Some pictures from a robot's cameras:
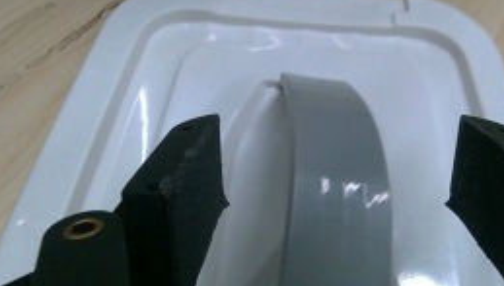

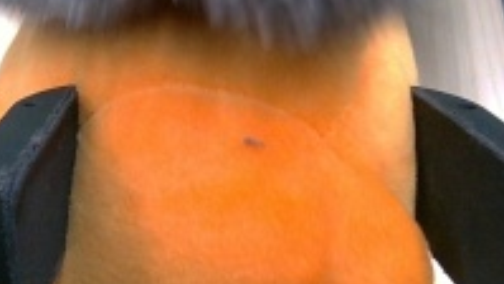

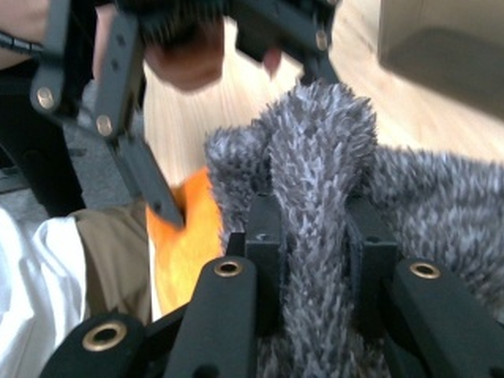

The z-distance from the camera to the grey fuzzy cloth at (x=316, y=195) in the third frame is 7.5 cm.
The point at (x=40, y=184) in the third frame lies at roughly 48.8 cm from the camera.
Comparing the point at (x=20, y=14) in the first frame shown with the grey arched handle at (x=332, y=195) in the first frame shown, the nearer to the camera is the grey arched handle at (x=332, y=195) in the first frame shown.
